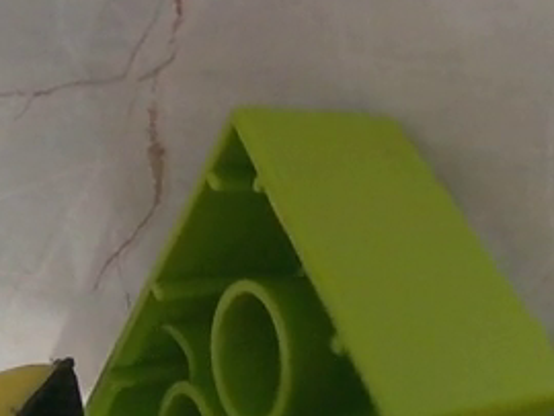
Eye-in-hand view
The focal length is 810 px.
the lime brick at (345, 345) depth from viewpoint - 6.2 cm
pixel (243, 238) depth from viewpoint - 8.2 cm
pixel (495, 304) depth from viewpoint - 6.9 cm
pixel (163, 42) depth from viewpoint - 8.2 cm
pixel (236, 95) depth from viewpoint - 8.4 cm
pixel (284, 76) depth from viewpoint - 8.1 cm
